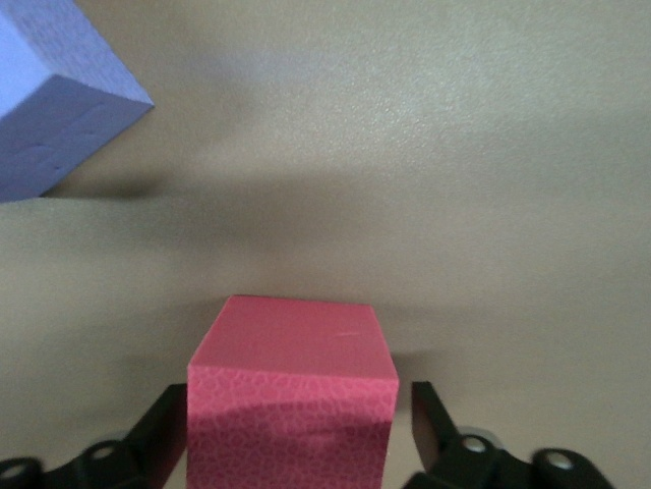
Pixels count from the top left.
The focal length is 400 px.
### Zoomed in at the top of this image and scrolling down, which of the pink block at (292, 379) or the purple block at (71, 96) comes into view first?
the purple block

### In which direction, leftward or rightward from the camera, would a sideways sweep of the pink block at (292, 379) bring it into contact with the purple block at (71, 96)?
leftward

### Seen from the camera, does reaching the pink block at (292, 379) from its right put the hand between the purple block at (71, 96) and the pink block at (292, 379)?
no

### Looking from the bottom of the picture upward, is the purple block at (71, 96) seen earlier than the pink block at (292, 379)?
no

